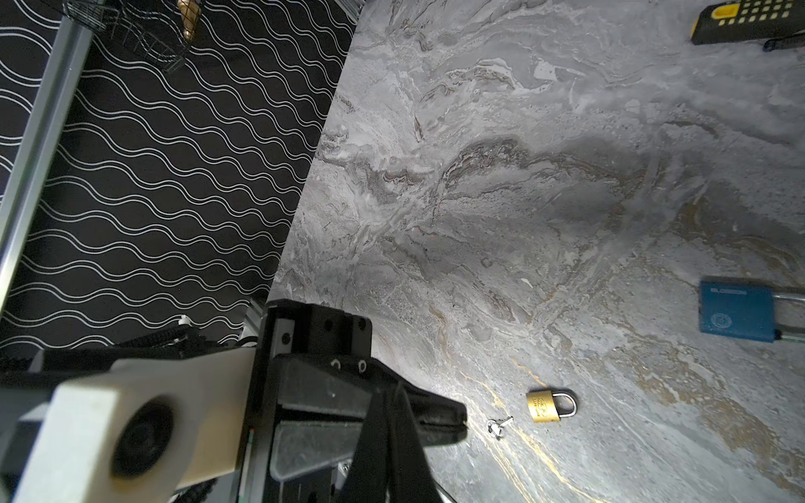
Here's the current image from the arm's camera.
**Check the length of the brass padlock at x=543, y=409. (Unit: centimeters)**
4.2

